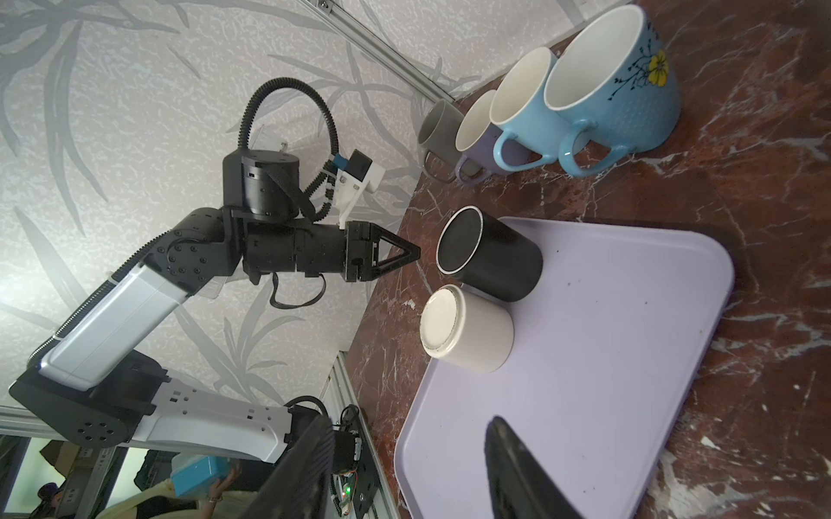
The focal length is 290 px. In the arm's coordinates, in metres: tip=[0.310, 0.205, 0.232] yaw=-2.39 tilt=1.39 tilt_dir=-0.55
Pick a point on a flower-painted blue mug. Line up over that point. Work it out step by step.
Flower-painted blue mug: at (613, 81)
Where the gripper would land: (695, 492)
Gap right in the image ~ 0.119 m (measured parallel to the ground, though from here the point appears left of the landing spot)
Gap up in the image ~ 0.218 m
Image right, in the arm's axes = (cos(yaw), sin(yaw)) = (cos(-2.39), sin(-2.39)) = (-0.731, -0.683)
Image up, in the arm's axes = (-sin(yaw), cos(yaw)) = (0.683, -0.731)
Move = gap right * image right + gap up * image up = 0.119 * (-0.731, -0.683) + 0.218 * (0.683, -0.731) = (0.062, -0.241) m
New position = tip + move = (0.310, 0.205) + (0.062, -0.241) = (0.372, -0.036) m
Distance to move = sqrt(0.062**2 + (-0.241)**2) = 0.249 m
Already lined up (within 0.02 m)? 0.249 >= 0.02, so no
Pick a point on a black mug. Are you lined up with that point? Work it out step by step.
Black mug: at (486, 254)
Where the gripper would land: (695, 492)
Gap right in the image ~ -0.042 m
Gap up in the image ~ 0.189 m
Image right, in the arm's axes = (cos(yaw), sin(yaw)) = (cos(-2.39), sin(-2.39)) = (-0.731, -0.683)
Image up, in the arm's axes = (-sin(yaw), cos(yaw)) = (0.683, -0.731)
Move = gap right * image right + gap up * image up = -0.042 * (-0.731, -0.683) + 0.189 * (0.683, -0.731) = (0.160, -0.109) m
New position = tip + move = (0.310, 0.205) + (0.160, -0.109) = (0.470, 0.096) m
Distance to move = sqrt(0.160**2 + (-0.109)**2) = 0.194 m
Lined up (within 0.02 m)? 0.194 >= 0.02, so no
